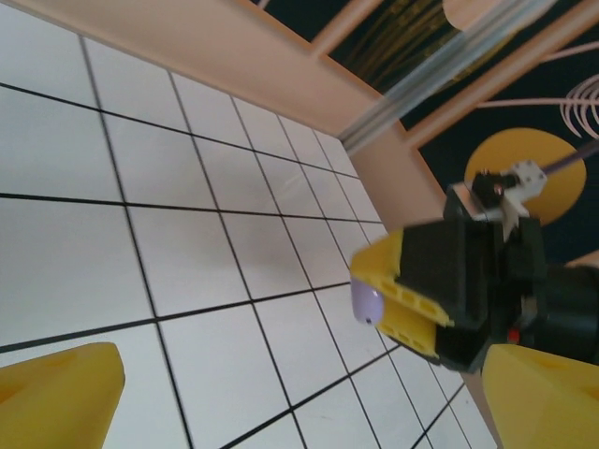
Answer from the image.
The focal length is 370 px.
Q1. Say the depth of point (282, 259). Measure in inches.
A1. Roughly 16.4in.

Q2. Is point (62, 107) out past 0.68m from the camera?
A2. No.

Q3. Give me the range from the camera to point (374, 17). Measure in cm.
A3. Roughly 54.5cm.

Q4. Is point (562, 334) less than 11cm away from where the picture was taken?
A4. No.

